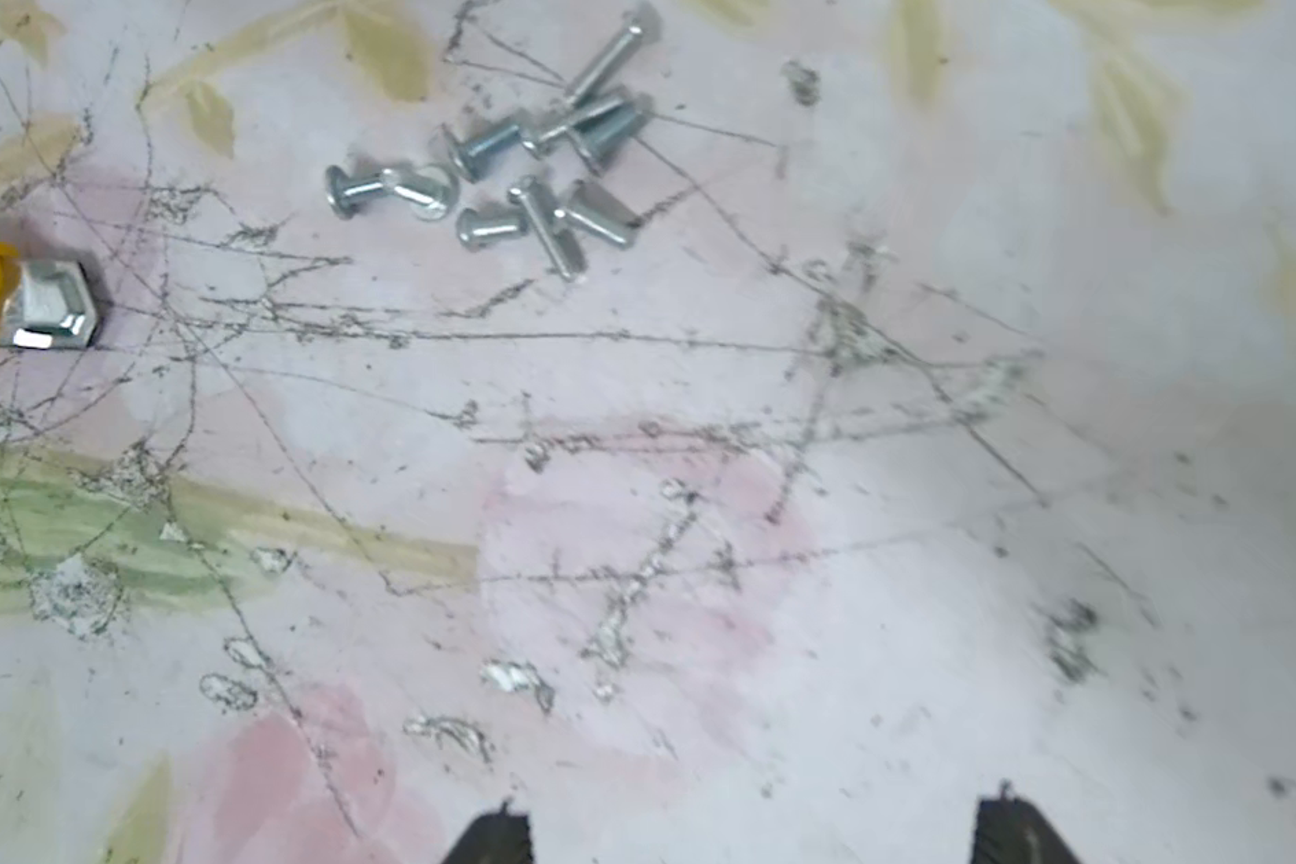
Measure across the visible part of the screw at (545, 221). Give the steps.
True span ≈ 2.2 cm
Edges: (521, 179), (576, 275)
Span in the image = √((576 − 521)² + (275 − 179)²) = 111 px
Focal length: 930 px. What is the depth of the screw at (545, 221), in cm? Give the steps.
Depth = focal length × true span / span in the image = 930 × 2.2 / 111 = 18.4 cm
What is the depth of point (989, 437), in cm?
17.4
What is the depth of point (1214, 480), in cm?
16.3
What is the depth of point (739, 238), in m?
0.188
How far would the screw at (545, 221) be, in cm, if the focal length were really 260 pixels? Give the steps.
Depth = focal length × true span / span in the image = 260 × 2.2 / 111 = 5.2 cm
